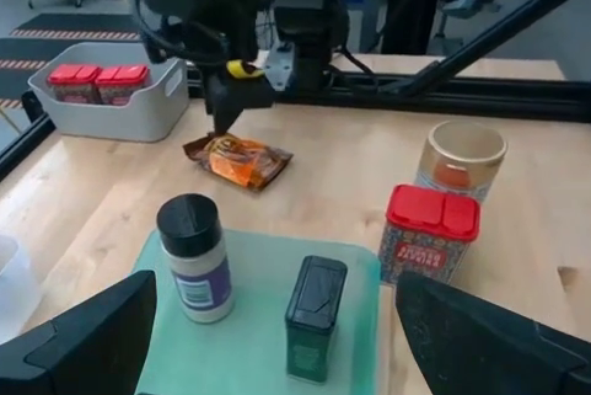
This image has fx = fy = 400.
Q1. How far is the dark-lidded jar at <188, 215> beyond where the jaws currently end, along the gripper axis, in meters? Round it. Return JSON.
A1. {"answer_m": 0.17}

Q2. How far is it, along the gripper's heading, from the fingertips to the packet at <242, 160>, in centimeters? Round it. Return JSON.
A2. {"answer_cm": 36}

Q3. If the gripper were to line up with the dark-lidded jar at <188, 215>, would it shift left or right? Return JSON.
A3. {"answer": "left"}

